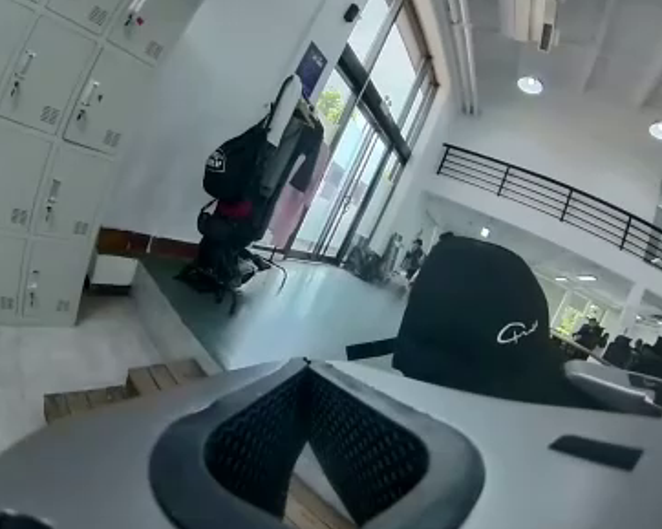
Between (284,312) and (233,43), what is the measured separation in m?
2.10

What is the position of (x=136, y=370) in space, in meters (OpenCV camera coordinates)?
(-0.825, 0.485, 1.010)

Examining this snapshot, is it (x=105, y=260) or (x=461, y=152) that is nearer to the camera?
(x=105, y=260)

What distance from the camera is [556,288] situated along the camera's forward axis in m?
6.44

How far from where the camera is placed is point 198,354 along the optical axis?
4.228 feet

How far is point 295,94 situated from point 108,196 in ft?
4.07

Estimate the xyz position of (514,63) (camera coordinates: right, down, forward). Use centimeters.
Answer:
(427.2, -434.0, 467.4)

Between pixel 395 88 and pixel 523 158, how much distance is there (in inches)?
144.54

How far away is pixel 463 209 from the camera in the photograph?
598.8cm

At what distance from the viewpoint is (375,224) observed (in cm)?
578.7

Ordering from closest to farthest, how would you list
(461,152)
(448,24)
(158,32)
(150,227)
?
(158,32) → (150,227) → (448,24) → (461,152)

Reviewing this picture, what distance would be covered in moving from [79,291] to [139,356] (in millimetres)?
483

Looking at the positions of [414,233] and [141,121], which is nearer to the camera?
[141,121]

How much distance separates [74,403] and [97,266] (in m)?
1.00

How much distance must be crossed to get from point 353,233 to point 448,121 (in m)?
3.93

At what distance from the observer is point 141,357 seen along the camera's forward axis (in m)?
1.32

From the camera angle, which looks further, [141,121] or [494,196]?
[494,196]

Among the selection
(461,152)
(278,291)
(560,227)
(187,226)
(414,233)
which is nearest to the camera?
(187,226)

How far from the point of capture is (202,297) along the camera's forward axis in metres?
1.71

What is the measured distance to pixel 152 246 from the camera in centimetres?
181.6

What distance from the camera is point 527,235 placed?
5388 mm

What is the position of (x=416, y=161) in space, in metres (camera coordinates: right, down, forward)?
(1.839, -2.138, 5.518)

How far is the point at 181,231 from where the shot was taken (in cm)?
198.8
